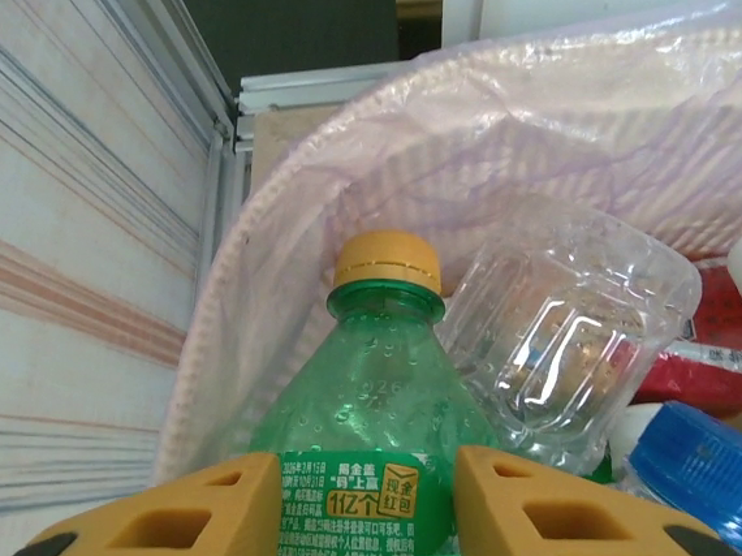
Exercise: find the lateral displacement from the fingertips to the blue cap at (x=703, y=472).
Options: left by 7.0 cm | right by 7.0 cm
right by 7.0 cm
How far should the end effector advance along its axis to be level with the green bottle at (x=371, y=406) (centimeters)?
0.6 cm
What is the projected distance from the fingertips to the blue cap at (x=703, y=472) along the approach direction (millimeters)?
8 mm
